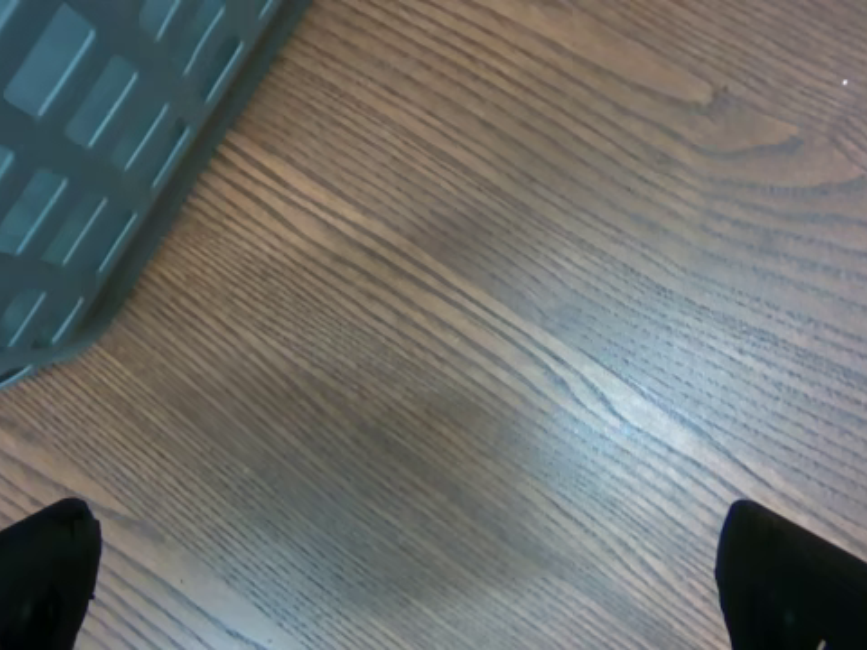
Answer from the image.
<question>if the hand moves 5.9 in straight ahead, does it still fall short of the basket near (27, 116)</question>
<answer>nope</answer>
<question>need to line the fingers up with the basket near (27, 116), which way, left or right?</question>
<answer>To grasp the basket near (27, 116), the jaws have to slide left.</answer>
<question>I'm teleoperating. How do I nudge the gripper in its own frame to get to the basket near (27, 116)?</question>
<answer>The hand-frame displacement from the fingertips to the basket near (27, 116) is 3.5 in to the left, 2.2 in up and 3.0 in forward.</answer>
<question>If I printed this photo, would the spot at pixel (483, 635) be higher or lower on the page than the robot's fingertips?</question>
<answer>The spot at pixel (483, 635) is lower in the photo.</answer>
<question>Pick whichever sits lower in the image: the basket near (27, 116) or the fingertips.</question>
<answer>The fingertips are lower in the image.</answer>
